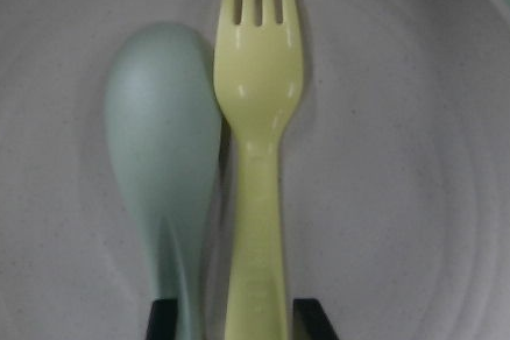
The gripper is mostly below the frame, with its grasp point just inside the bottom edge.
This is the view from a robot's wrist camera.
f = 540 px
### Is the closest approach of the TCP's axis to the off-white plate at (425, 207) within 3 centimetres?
no

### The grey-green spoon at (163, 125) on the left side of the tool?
yes

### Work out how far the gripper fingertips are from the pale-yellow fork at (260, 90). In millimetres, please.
The fingertips are 72 millimetres from the pale-yellow fork at (260, 90).

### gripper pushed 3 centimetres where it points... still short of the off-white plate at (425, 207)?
no

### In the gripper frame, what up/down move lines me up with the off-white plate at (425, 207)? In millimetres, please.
The TCP, moving up or down in the end effector's frame to center on the off-white plate at (425, 207), needs to go 35 millimetres up.

